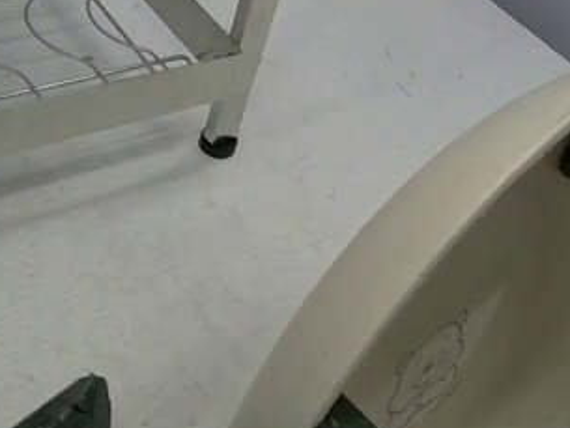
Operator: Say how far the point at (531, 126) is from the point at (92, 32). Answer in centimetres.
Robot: 42.1 cm.
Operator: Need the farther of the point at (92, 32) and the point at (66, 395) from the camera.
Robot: The point at (92, 32).
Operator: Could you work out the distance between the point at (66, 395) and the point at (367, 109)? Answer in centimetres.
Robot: 43.9 cm.
